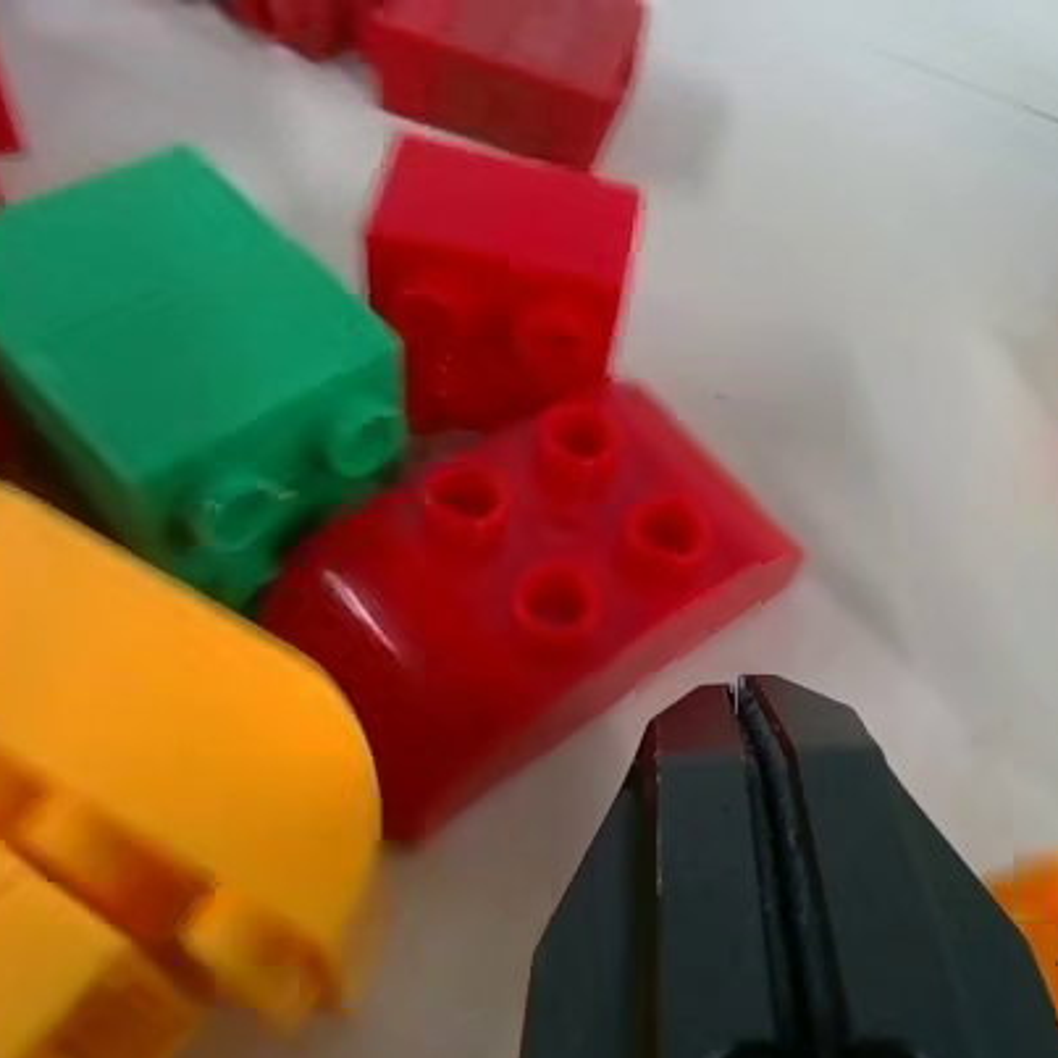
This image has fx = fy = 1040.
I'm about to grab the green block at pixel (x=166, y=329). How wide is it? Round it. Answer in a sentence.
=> The width across the green block at pixel (x=166, y=329) works out to 4cm.
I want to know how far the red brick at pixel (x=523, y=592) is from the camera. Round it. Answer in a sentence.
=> From where the picture was taken, the red brick at pixel (x=523, y=592) is about 11cm away.
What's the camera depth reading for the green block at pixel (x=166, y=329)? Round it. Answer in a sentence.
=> The green block at pixel (x=166, y=329) is at a depth of 10cm.
